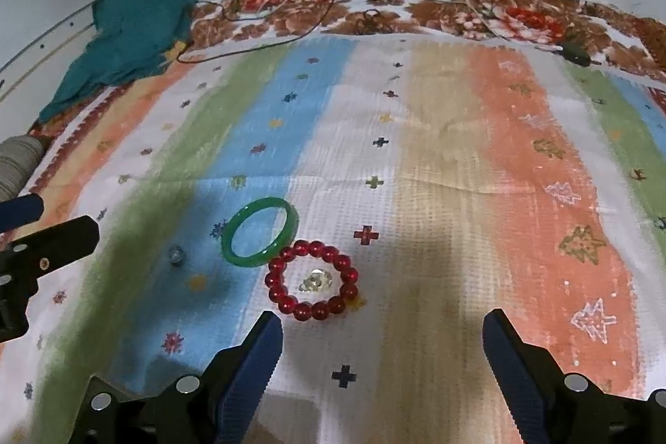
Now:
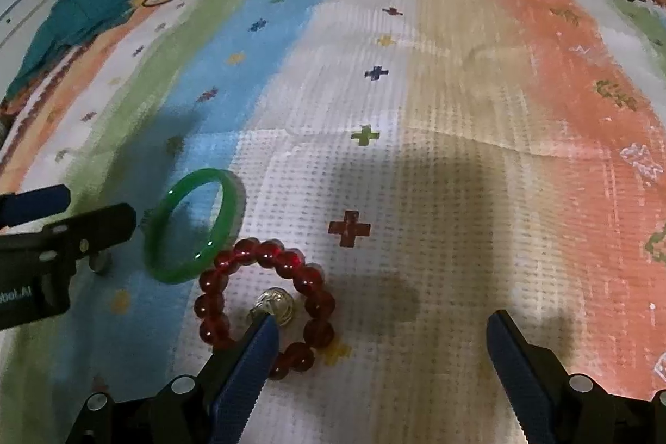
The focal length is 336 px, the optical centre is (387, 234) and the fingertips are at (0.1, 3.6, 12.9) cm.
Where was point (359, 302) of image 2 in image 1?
[371, 274]
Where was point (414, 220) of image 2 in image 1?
[405, 230]
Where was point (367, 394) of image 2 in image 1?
[376, 326]
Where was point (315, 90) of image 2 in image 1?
[339, 153]
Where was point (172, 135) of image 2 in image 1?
[235, 175]
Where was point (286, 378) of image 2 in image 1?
[326, 320]
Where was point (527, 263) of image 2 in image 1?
[472, 252]
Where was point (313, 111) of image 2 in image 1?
[339, 166]
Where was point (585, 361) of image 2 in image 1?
[513, 309]
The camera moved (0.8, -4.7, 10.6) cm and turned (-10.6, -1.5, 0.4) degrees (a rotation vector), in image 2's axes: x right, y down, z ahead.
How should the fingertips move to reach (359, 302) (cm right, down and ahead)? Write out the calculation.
In image 1: (371, 274)
Lens distortion: small
With the camera's turn undone = (371, 274) rotated by (10.6, 1.5, -0.4) degrees = (380, 212)
Parallax in y = 212 - 302 = -90 px
Pixels from centre = 212 - 234 = -22 px
Depth = (focal length × move down - pixels from centre × move ahead) / parallax = (336 × (-4.7) - (-22) × 10.6) / (-90) = (-1579.2 - (-233.2)) / (-90) = -1346 / (-90) = 15.0 cm
Right of the camera = (x - centre x) × depth / focal length = (359 - 387) × 15.0 / 336 = -1.2 cm
Down from the camera = (y - centre y) × depth / focal length = (302 - 234) × 15.0 / 336 = 3.0 cm
Offset = (right, down, depth) - fingertips = (-1.2, 3.0, 15.0) - (0.1, 3.6, 12.9) = (-1.3, -0.6, 2.1) cm
Is that point where the fingertips would close? no
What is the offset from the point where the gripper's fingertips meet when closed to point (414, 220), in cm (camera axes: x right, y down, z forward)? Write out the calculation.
In image 1: (405, 230)
Lens distortion: small
With the camera's turn undone = (405, 230) rotated by (10.6, 1.5, -0.4) degrees = (414, 167)
Parallax in y = 167 - 220 = -53 px
Pixels from centre = 167 - 234 = -67 px
Depth = (focal length × move down - pixels from centre × move ahead) / parallax = (336 × (-4.7) - (-67) × 10.6) / (-53) = (-1579.2 - (-710.2)) / (-53) = -869 / (-53) = 16.4 cm
Right of the camera = (x - centre x) × depth / focal length = (414 - 387) × 16.4 / 336 = 1.3 cm
Down from the camera = (y - centre y) × depth / focal length = (220 - 234) × 16.4 / 336 = -0.7 cm
Offset = (right, down, depth) - fingertips = (1.3, -0.7, 16.4) - (0.1, 3.6, 12.9) = (1.2, -4.3, 3.5) cm
Is that point where the fingertips would close? no
